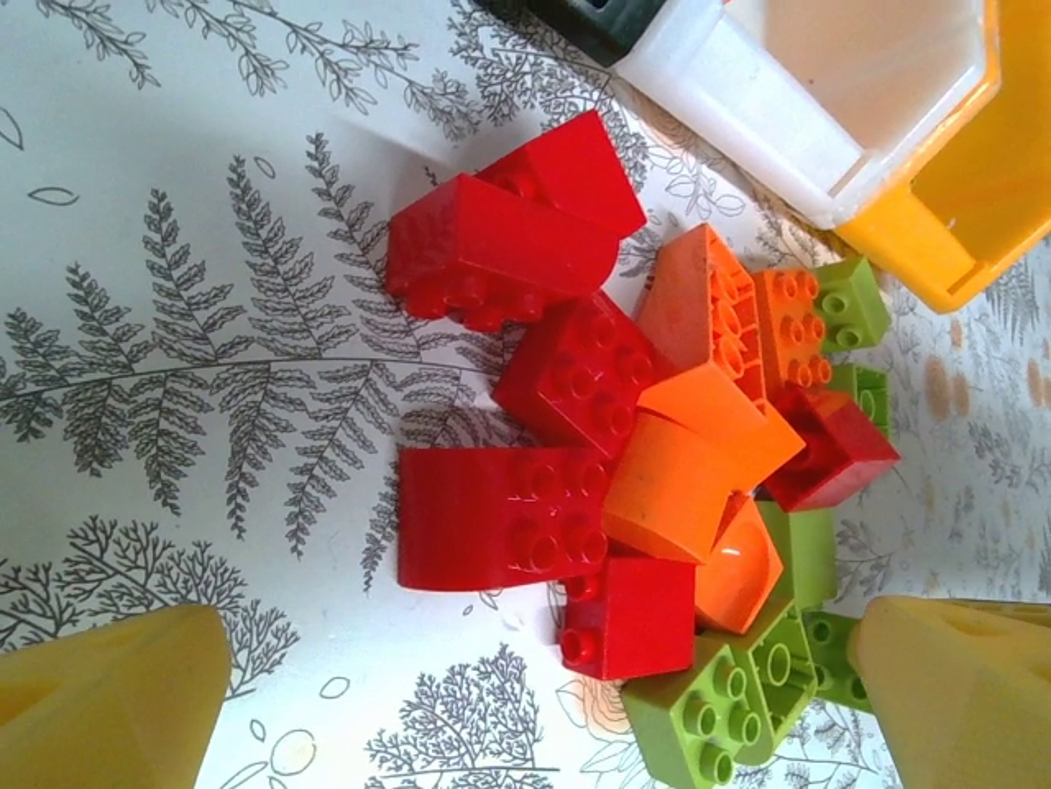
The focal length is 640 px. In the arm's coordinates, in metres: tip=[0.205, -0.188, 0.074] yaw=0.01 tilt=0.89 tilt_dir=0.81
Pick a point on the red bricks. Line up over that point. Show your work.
Red bricks: pixel (509, 520)
Spot straight below the gripper: (355, 583)
Offset right in the image ≈ 0.027 m
Offset up in the image ≈ 0.014 m
Image right, in the arm's axes = (cos(yaw), sin(yaw)) = (cos(0.01), sin(0.01)) = (1.000, 0.010)
Image up, in the arm's axes = (-sin(yaw), cos(yaw)) = (-0.010, 1.000)
Move = offset right × image right + offset up × image up = 0.027 × (1.000, 0.010) + 0.014 × (-0.010, 1.000) = (0.027, 0.014) m
Goal = tip + move = (0.205, -0.188) + (0.027, 0.014) = (0.232, -0.174) m
Distance to move = √(0.027² + 0.014²) = 0.030 m
Lined up to begin with (within 0.02 m)? 0.030 ≥ 0.02, so no
